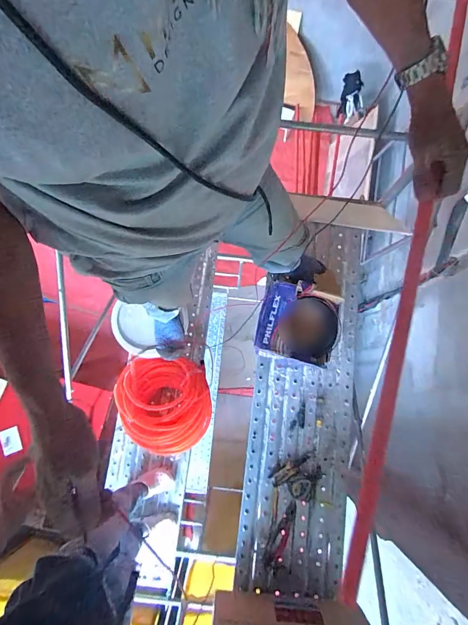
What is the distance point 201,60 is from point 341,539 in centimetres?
156.5

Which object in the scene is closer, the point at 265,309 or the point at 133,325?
the point at 265,309

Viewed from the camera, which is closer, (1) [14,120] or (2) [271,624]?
(1) [14,120]

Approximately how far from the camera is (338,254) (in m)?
1.438

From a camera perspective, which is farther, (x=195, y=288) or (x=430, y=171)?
(x=195, y=288)

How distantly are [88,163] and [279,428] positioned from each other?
125.4 centimetres

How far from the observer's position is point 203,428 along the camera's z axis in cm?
160.4

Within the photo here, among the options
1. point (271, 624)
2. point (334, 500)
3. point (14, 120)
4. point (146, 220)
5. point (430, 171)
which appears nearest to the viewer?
point (14, 120)

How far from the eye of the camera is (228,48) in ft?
0.769

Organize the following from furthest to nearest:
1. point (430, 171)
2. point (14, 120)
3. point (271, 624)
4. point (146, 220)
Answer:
point (271, 624) → point (430, 171) → point (146, 220) → point (14, 120)

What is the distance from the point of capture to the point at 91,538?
0.975 metres

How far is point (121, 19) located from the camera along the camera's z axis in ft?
0.596

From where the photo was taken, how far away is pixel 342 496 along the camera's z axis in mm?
1322

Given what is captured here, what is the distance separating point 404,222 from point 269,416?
3.141ft

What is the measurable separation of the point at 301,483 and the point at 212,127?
4.320 feet

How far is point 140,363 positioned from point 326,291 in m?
0.907

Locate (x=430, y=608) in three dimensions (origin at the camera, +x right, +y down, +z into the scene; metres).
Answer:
(0.847, 1.277, 1.477)

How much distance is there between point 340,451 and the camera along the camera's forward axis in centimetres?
133.0

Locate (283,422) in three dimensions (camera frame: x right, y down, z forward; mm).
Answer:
(194, 429, 1332)

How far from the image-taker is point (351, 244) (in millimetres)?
1421

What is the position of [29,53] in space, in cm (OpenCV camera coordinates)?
(-10.2, -12.8, 17.0)

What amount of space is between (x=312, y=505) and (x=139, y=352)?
89.4 cm

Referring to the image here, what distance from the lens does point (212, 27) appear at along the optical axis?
222 millimetres
